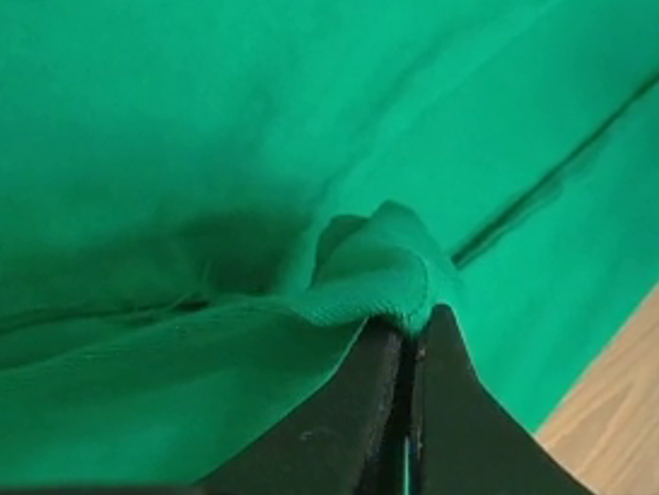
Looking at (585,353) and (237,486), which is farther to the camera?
(585,353)

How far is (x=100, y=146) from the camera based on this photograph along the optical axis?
0.227m

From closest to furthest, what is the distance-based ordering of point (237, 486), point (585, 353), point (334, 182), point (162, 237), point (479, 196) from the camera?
point (237, 486)
point (162, 237)
point (334, 182)
point (479, 196)
point (585, 353)

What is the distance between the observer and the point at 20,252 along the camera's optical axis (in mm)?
216

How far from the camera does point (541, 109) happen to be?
373 mm

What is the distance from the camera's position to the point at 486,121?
0.344m

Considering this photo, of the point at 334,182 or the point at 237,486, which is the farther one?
the point at 334,182

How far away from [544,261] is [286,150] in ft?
0.509

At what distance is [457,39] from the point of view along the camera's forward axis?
1.049ft

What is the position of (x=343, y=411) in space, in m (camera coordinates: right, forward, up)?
(0.002, 0.099, -0.017)

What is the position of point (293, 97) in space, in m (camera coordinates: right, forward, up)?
(-0.010, 0.267, 0.042)

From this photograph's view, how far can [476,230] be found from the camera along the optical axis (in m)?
0.349

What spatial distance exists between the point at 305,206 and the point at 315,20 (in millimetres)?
53

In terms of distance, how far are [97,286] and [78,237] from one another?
0.040 feet

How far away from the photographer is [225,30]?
0.248 metres

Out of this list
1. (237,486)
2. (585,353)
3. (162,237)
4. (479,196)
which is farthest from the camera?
(585,353)

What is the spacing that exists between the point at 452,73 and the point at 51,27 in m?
0.146

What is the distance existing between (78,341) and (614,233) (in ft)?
0.906

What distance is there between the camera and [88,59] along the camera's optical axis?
0.731 ft

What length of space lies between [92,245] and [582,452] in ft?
0.918

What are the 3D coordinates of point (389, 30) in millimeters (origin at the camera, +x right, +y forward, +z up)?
(19, 295, 69)

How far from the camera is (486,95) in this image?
1.123ft
